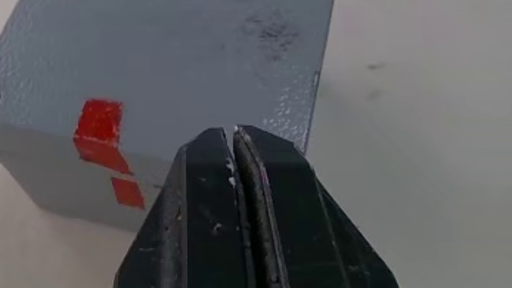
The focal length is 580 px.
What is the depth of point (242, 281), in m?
0.062
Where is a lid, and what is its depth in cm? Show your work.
Pixel: (174, 18)
Opposite edges: (9, 21), (320, 65)
Span in the image = sqrt((320 - 9)**2 + (65 - 21)**2) = 314 px
Actual span ~ 7.5 cm
Distance from the camera = focal length * actual span / span in the image = 580 * 7.5 / 314 = 13.9 cm
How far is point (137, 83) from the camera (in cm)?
13.1
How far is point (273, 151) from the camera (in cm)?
8.1
